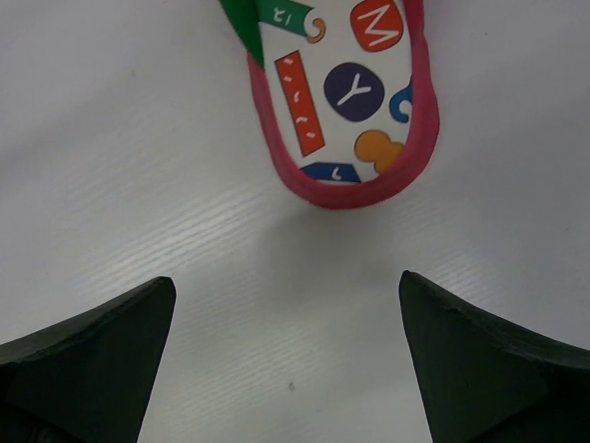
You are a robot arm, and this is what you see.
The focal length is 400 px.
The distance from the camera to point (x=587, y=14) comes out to 0.19 m.
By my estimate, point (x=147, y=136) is 0.22 m from the camera.
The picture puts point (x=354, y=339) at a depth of 0.22 m.
